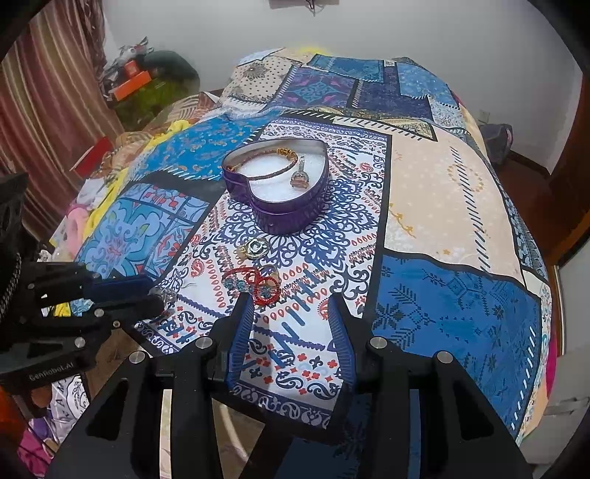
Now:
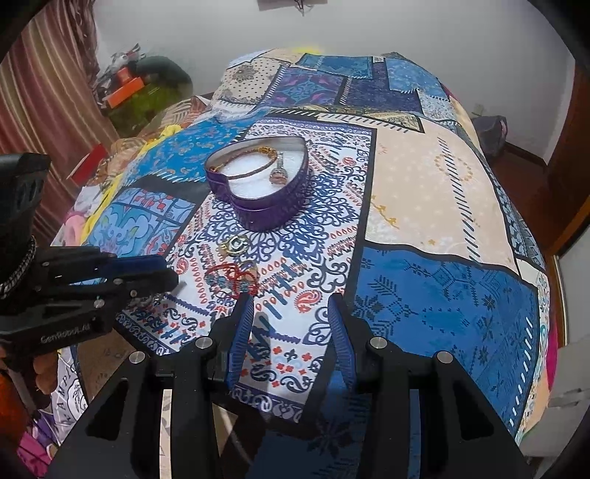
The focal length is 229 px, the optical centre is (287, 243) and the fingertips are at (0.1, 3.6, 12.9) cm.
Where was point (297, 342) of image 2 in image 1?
[322, 349]
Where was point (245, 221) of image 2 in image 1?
[265, 224]
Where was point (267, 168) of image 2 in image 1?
[287, 170]
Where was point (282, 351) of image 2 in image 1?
[307, 358]
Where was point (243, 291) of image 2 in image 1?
[264, 296]
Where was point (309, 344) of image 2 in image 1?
[333, 351]
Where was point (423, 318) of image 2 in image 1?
[440, 326]
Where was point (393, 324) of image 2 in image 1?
[414, 332]
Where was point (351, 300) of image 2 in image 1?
[373, 308]
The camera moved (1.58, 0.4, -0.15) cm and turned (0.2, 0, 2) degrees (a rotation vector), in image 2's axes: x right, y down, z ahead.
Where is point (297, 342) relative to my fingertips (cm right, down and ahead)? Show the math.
Match in image 1: (322, 349)
Lens distortion: too large to triangulate
Depth ≈ 11.7 cm
Right of the camera ≈ 0.6 cm
Down from the camera ≈ 5.4 cm
From the fingertips = (right, down, depth) - fingertips = (0.6, 5.4, 11.7) - (0.1, 3.6, 12.9) = (0.5, 1.8, -1.2) cm
Between the fingers? maybe
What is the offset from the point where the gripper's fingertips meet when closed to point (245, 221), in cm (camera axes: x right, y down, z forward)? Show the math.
Match in image 1: (265, 224)
Lens distortion: small
With the camera's turn undone = (265, 224) rotated by (-0.2, 0, -2) degrees = (264, 226)
Disparity in x = 264 - 245 = 19 px
Pixels from centre = 264 - 287 = -23 px
Depth = (focal length * move right - pixels from centre * move ahead) / disparity = (229 * 1.58 - (-23) * (-0.15)) / 19 = (361.82 - 3.45) / 19 = 358.37 / 19 = 18.9 cm
Right of the camera = (x - centre x) * depth / focal length = (245 - 287) * 18.9 / 229 = -3.5 cm
Down from the camera = (y - centre y) * depth / focal length = (221 - 243) * 18.9 / 229 = -1.8 cm
From the fingertips = (right, down, depth) - fingertips = (-3.5, -1.8, 18.9) - (0.1, 3.6, 12.9) = (-3.6, -5.4, 6.0) cm
Between the fingers? no
